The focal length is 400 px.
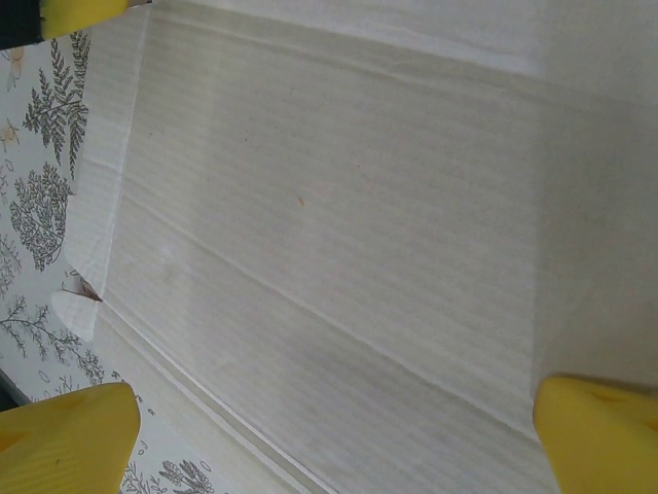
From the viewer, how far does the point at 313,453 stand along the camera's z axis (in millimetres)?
133

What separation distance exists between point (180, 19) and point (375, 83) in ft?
0.274

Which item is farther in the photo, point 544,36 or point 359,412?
point 359,412

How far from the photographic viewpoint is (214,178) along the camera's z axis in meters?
0.142

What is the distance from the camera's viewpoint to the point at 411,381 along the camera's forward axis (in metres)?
0.112

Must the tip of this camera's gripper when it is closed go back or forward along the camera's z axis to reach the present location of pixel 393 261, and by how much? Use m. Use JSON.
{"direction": "forward", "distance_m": 0.018}

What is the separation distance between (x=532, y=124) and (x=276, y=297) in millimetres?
89

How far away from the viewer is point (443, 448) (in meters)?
0.110

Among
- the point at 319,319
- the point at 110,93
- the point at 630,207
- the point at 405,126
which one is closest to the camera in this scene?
the point at 630,207

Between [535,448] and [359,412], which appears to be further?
[359,412]

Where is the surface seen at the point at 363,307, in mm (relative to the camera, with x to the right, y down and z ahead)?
(9, 18, 117)

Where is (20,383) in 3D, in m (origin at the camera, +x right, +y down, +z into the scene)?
(-0.192, 0.084, 0.244)

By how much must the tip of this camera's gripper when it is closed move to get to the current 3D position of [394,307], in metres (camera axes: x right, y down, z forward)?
(0.016, -0.019, 0.019)

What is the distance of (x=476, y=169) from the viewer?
0.321ft

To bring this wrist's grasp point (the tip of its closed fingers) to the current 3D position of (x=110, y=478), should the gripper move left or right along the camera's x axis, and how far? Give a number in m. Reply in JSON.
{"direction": "left", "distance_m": 0.048}

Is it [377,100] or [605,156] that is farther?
[377,100]

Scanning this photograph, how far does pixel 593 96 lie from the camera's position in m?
0.084

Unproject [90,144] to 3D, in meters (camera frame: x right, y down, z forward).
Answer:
(-0.108, -0.046, 0.178)

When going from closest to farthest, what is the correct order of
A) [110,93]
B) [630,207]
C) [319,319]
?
[630,207]
[319,319]
[110,93]

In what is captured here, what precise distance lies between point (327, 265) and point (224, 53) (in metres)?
0.079

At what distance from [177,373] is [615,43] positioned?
0.573ft

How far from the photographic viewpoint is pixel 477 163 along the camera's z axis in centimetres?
9.7

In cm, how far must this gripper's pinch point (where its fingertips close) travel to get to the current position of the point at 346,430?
3.9

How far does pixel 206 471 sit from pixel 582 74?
18.3 centimetres

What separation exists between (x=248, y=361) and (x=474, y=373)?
0.078 metres

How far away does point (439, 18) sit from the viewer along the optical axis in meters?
0.098

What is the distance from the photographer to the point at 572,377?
9.2cm
